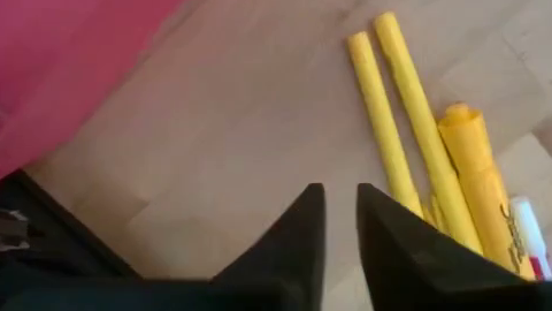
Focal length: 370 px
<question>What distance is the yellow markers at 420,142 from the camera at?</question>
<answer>approximately 15.8 centimetres</answer>
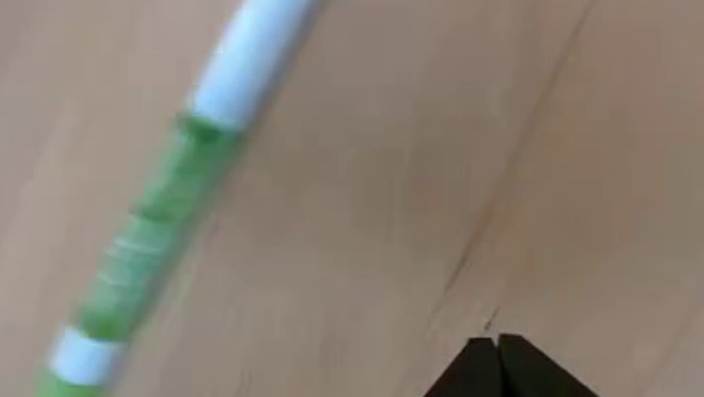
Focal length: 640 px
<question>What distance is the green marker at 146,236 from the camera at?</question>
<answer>approximately 12.5 centimetres</answer>
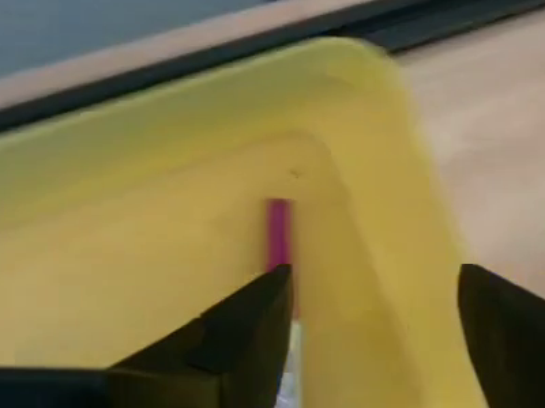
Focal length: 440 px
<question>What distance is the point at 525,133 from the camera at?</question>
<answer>approximately 20.0 centimetres</answer>
